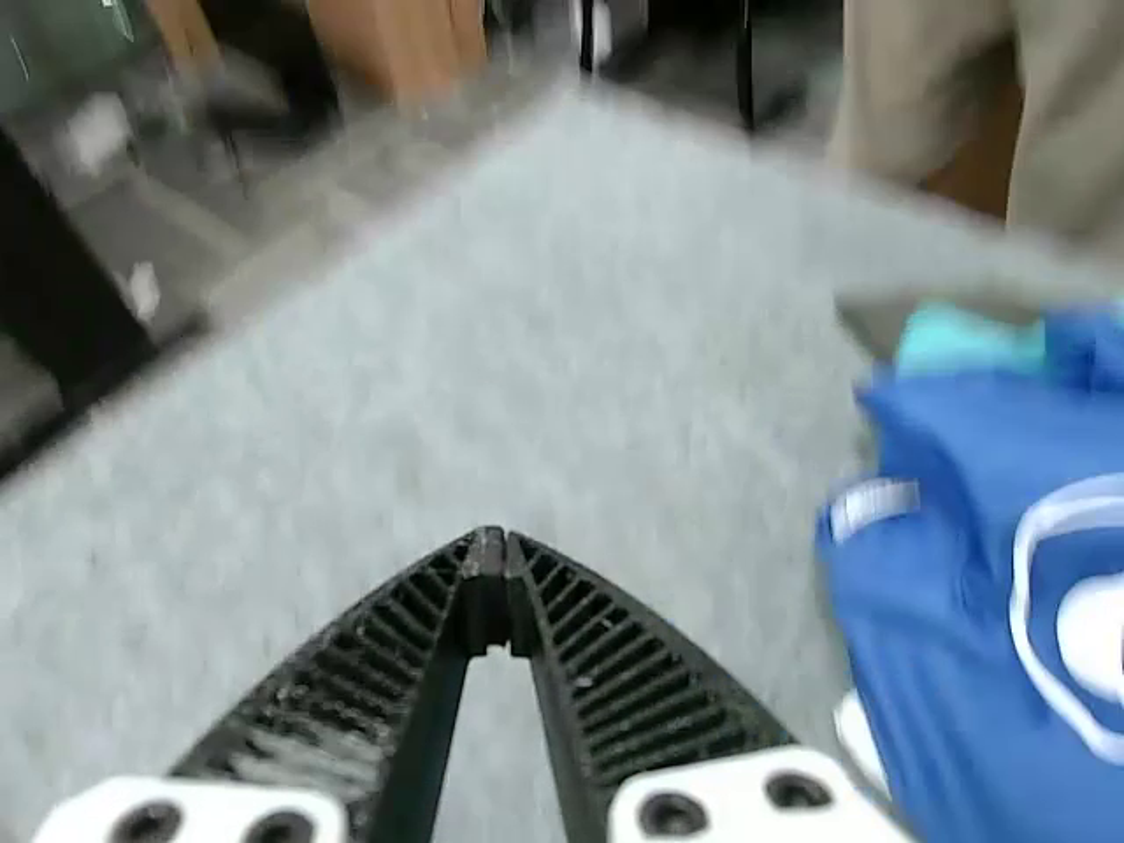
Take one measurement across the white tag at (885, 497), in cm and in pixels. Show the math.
True size: about 3.7 cm
Opposite edges: (830, 521), (917, 484)
Size in pixels = sqrt((917 - 830)^2 + (521 - 484)^2) = 95 px
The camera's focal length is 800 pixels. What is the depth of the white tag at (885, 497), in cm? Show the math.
Distance = focal length * true size / size in pixels = 800 * 3.7 / 95 = 31.2 cm
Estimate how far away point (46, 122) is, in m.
2.07
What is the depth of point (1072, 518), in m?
0.28
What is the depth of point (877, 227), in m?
0.44
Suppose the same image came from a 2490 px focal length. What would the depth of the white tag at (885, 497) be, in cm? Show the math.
Distance = focal length * true size / size in pixels = 2490 * 3.7 / 95 = 97.0 cm
